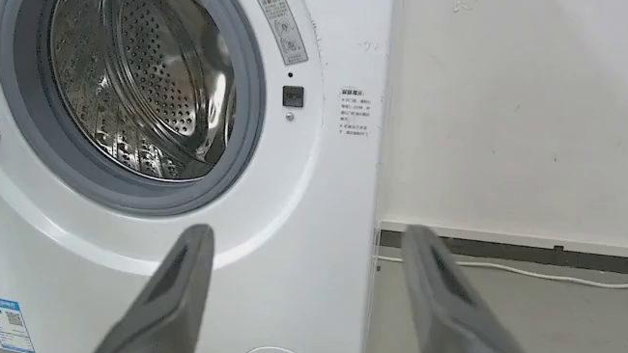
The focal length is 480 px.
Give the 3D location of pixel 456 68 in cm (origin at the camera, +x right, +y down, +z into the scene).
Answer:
(28.2, -21.3, 97.3)

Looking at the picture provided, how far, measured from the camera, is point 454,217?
1093 millimetres

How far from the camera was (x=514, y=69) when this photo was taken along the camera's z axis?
3.117 feet

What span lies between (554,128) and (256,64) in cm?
71.6

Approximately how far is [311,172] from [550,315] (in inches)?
26.74

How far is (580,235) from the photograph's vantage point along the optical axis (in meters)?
1.047

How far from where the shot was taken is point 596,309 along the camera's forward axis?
944mm

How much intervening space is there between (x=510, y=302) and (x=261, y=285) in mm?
611

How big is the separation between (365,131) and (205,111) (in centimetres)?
52.5

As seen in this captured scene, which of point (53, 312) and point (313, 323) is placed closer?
point (313, 323)

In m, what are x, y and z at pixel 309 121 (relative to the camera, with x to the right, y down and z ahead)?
(-0.005, -0.059, 0.512)

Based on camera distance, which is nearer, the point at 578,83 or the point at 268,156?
the point at 268,156

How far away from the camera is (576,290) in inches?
39.57

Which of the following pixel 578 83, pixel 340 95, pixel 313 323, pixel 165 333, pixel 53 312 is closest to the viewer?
pixel 165 333

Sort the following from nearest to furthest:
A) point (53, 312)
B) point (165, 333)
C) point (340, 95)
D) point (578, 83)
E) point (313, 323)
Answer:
point (165, 333) → point (340, 95) → point (313, 323) → point (53, 312) → point (578, 83)

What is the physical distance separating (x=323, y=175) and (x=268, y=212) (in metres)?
0.092

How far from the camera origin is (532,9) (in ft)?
2.963

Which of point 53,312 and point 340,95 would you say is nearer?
point 340,95

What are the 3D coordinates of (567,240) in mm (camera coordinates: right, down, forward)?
(558, 142, 1055)

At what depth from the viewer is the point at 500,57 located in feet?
3.105

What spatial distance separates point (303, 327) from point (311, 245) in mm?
126

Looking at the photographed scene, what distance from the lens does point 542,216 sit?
3.438 feet

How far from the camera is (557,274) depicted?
1051mm
